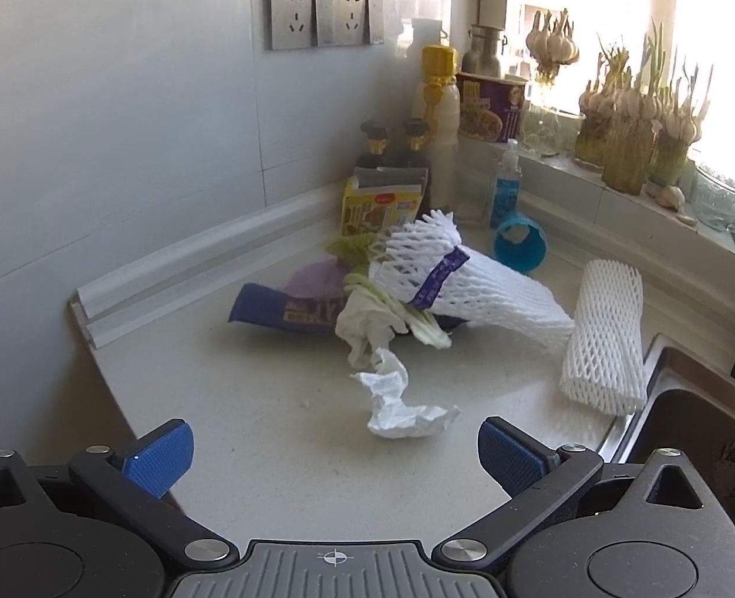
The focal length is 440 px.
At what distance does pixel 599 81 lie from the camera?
1.696 feet

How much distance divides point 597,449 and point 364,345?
222 millimetres

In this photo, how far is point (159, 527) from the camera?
0.06 meters

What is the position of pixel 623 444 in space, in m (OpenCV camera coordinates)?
(0.233, 0.128, 0.330)

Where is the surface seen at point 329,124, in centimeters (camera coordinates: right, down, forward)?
(-4.7, -22.7, 53.5)

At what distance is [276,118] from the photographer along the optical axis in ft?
1.55

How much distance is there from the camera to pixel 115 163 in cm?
35.1

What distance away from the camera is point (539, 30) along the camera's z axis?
515 mm

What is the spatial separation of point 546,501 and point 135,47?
43.6cm

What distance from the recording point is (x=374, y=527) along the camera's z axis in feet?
0.84

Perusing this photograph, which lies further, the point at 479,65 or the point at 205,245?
the point at 479,65

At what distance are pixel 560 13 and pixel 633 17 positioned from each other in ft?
0.40

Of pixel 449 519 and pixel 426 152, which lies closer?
pixel 449 519

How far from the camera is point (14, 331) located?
1.062ft

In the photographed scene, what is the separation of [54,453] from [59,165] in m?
0.33

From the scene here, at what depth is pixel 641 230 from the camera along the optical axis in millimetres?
503

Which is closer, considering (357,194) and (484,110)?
(357,194)

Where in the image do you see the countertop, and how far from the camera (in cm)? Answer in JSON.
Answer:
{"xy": [242, 382], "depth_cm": 36.8}
